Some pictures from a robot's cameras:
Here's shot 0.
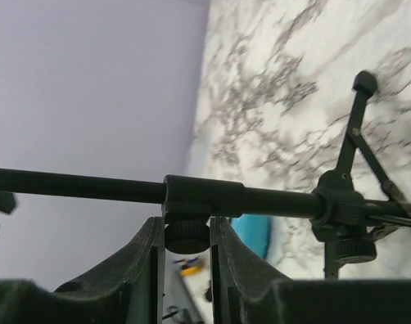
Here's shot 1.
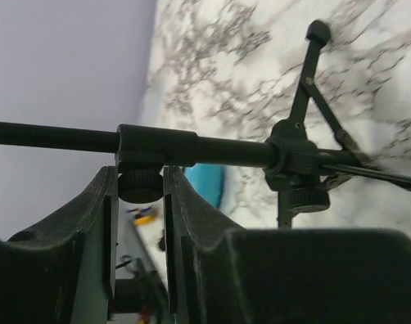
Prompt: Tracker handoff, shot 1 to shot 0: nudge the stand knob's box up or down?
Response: down

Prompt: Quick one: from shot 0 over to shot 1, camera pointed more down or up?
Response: down

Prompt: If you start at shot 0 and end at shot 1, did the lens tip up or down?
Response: down

